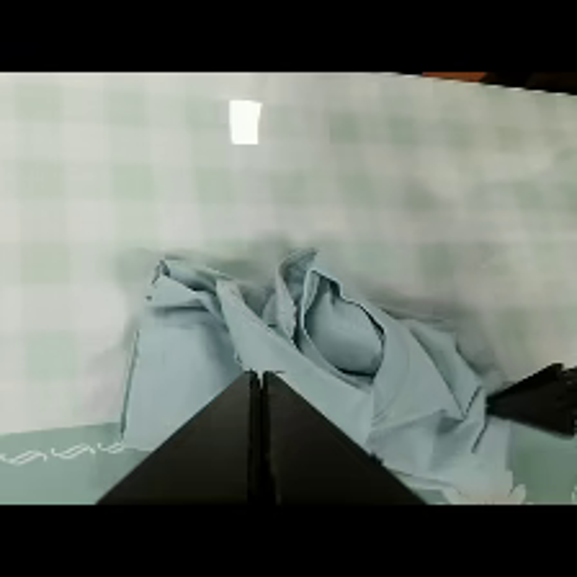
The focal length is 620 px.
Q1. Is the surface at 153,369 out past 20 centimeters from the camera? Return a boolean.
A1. true

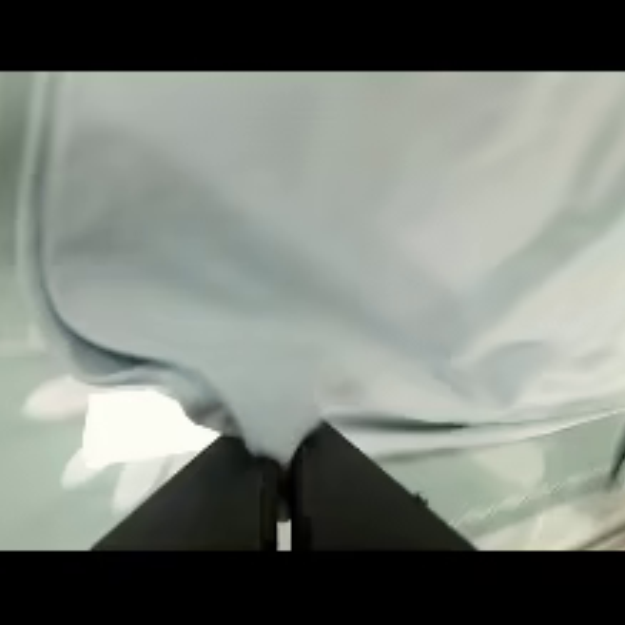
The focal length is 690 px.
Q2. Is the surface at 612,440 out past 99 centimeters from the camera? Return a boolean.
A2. false

